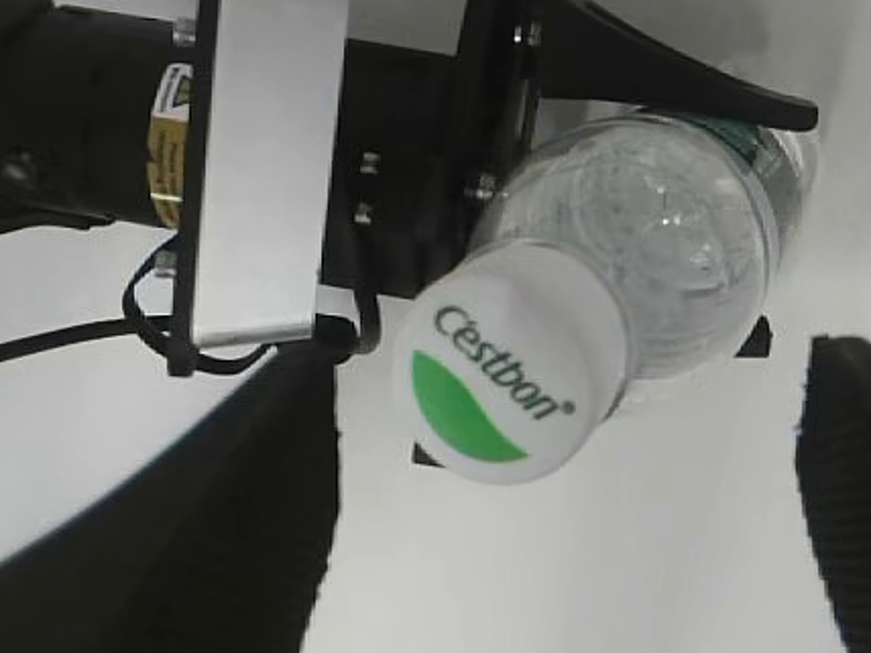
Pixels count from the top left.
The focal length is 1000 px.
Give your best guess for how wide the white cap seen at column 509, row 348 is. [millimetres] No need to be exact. ~38 millimeters.
